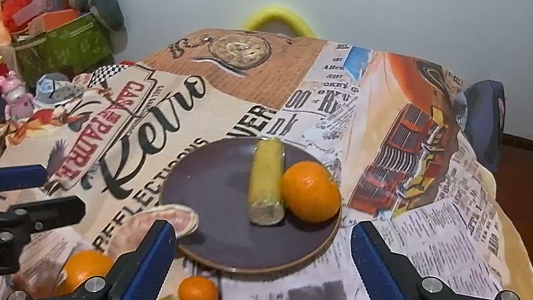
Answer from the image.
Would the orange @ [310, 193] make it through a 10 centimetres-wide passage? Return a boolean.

true

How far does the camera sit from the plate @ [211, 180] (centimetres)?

approximately 34.1 centimetres

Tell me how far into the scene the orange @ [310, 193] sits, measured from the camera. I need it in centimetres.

approximately 26.9 centimetres

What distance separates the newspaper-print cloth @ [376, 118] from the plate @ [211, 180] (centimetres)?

approximately 26.2 centimetres

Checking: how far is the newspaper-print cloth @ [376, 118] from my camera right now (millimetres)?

approximately 420 millimetres

